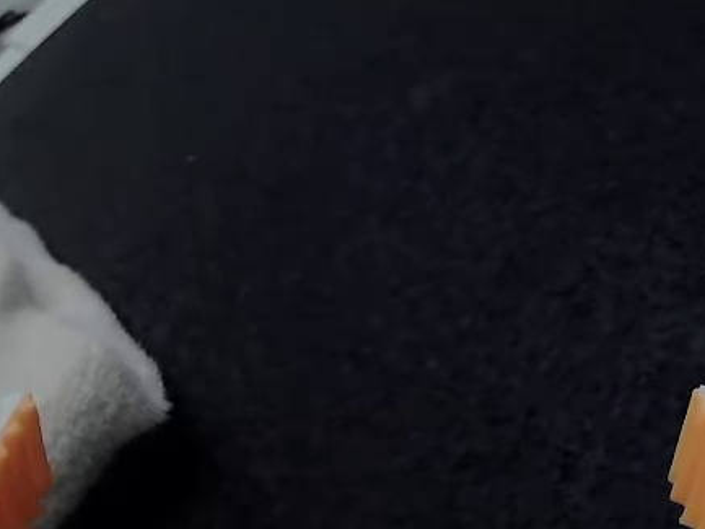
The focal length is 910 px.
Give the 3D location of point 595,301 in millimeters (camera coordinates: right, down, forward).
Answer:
(52, 8, 189)

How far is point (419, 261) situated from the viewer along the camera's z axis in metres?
0.227

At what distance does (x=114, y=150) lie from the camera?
37.7 centimetres

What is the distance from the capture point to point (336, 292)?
0.236m

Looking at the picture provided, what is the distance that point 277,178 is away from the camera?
28.9cm

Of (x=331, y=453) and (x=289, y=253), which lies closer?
(x=331, y=453)

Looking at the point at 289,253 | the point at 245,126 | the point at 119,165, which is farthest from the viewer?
the point at 119,165

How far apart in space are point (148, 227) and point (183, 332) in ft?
0.220

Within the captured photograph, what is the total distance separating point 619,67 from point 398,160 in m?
0.070

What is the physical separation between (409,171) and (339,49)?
9.4cm

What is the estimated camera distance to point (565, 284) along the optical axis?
0.196 metres

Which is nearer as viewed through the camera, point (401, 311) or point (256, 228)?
point (401, 311)

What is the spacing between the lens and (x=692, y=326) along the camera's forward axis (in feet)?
0.559

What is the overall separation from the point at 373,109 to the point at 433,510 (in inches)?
5.87

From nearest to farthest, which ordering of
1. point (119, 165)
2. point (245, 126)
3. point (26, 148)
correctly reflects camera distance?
1. point (245, 126)
2. point (119, 165)
3. point (26, 148)

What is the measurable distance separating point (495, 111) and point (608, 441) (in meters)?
0.117

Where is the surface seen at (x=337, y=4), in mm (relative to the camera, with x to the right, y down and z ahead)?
(-6, -107, 357)

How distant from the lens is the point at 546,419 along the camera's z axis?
0.576 feet

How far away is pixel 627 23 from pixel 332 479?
6.14 inches

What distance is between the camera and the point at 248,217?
282 millimetres

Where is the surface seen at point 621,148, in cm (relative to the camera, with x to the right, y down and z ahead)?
(6.7, -2.9, 21.5)

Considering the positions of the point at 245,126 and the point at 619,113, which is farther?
the point at 245,126

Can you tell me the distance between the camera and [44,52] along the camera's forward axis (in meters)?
0.561
